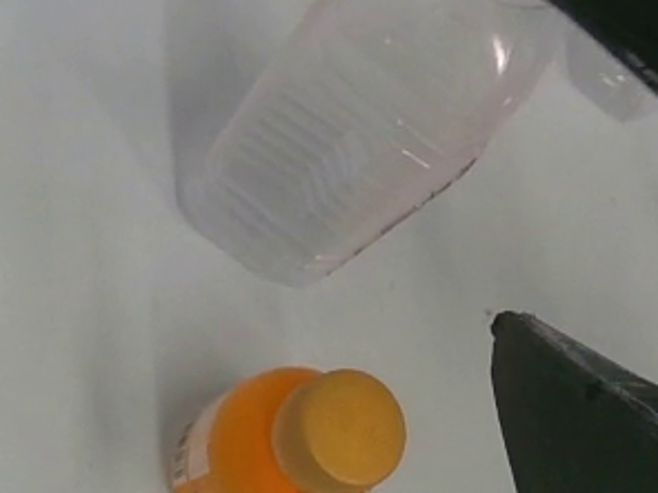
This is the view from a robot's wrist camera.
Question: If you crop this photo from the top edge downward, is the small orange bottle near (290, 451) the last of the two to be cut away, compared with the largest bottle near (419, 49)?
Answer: yes

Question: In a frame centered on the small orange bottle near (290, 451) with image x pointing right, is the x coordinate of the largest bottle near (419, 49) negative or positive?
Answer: positive

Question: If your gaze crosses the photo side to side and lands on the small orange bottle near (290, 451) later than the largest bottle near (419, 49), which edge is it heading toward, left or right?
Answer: left

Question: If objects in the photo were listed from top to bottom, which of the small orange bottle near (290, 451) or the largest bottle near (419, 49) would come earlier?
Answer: the largest bottle

